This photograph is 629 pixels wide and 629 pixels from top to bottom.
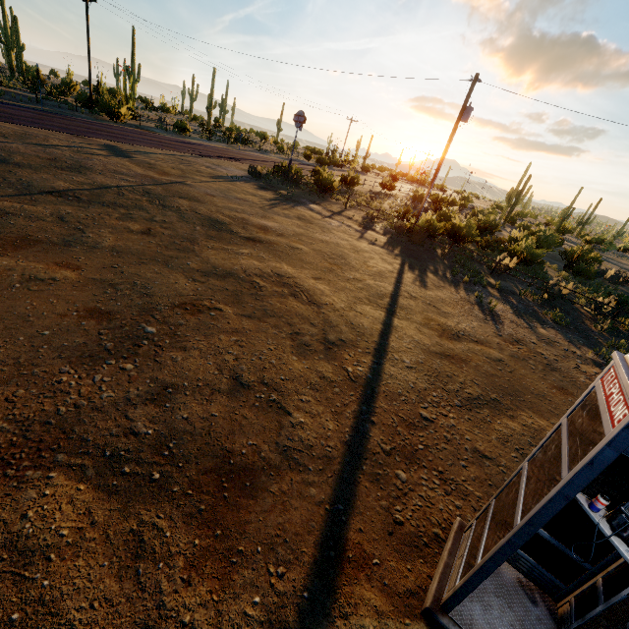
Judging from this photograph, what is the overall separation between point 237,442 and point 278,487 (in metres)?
0.77

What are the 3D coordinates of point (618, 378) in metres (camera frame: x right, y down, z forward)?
(2.16, 0.46, 2.23)

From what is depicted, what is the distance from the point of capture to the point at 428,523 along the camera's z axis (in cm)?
371

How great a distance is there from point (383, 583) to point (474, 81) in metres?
20.7

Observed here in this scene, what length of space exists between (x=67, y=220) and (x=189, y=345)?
5.91 meters

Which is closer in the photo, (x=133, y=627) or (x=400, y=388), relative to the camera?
(x=133, y=627)

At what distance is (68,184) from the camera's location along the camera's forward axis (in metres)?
10.4

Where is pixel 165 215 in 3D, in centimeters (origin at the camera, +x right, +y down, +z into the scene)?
(-490, -325, 1035)

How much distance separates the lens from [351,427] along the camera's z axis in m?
4.70

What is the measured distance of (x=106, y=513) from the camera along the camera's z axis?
2961 millimetres

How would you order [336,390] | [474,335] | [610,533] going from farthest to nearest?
[474,335] → [336,390] → [610,533]

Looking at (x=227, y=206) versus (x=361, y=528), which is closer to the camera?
(x=361, y=528)

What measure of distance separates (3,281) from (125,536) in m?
5.20

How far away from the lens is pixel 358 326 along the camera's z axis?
7.44 meters

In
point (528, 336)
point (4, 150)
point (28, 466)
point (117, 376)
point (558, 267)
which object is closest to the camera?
point (28, 466)

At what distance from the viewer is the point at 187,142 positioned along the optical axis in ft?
90.4

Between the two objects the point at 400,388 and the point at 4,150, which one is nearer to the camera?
the point at 400,388

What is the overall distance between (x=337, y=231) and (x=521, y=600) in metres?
13.9

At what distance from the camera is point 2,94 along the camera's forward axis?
21953 mm

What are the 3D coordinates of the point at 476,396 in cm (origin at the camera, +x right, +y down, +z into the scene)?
(325, 165, 633)

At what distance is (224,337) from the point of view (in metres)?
5.73

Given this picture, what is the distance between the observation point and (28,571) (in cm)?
248

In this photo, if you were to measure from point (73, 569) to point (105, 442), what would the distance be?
1.22 meters
